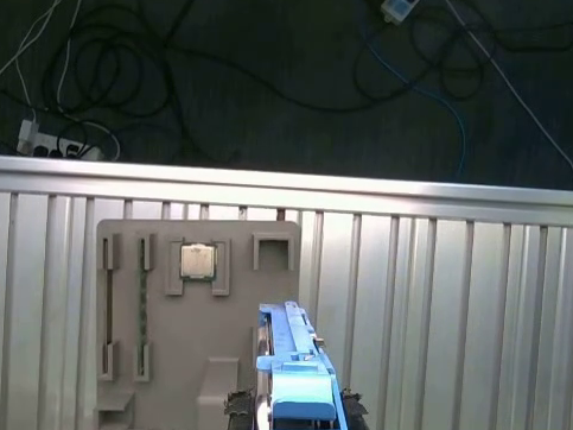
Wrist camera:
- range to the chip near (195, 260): 0.5 meters
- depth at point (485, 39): 1.4 meters
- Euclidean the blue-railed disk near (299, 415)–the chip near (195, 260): 0.3 meters
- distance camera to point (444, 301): 0.5 meters
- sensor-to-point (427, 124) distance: 1.4 meters
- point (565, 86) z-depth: 1.4 meters
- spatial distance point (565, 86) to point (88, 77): 1.4 meters
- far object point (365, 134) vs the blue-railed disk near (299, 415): point (365, 134)
